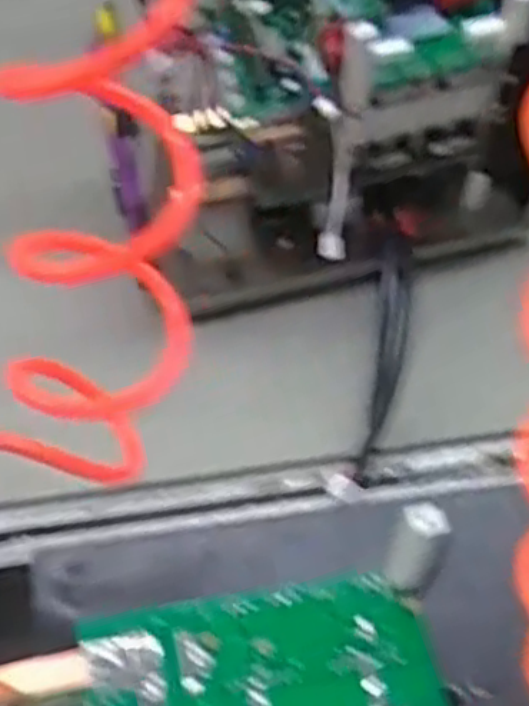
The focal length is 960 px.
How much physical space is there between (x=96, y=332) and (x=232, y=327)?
10.5 cm

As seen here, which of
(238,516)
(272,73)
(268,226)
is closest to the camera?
(272,73)

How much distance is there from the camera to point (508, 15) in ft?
1.913

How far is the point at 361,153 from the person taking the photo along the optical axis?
646mm

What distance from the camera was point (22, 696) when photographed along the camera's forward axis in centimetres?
46.2

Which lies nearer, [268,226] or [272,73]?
[272,73]

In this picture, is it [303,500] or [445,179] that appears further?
[445,179]

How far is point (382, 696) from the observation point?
45.1cm

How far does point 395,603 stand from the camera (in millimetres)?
474

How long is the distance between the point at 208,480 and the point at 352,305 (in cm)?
17.0

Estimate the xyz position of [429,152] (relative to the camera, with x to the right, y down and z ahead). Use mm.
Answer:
(112, -137, 665)

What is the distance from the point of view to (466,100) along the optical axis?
2.087 feet

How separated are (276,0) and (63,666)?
1.360ft

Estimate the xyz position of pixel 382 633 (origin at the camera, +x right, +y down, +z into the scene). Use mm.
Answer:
(56, 135, 467)

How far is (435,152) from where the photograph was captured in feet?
2.182

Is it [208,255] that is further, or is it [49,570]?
[208,255]

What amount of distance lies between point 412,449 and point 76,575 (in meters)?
0.241

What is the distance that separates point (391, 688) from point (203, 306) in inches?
13.61

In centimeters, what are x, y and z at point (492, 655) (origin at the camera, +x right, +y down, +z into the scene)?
(14.4, 19.3, 62.5)

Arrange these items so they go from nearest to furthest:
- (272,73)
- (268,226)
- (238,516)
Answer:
1. (272,73)
2. (238,516)
3. (268,226)

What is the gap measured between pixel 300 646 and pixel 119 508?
22.0cm

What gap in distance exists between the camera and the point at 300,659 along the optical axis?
0.462m

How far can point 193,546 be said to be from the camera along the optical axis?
2.062 feet
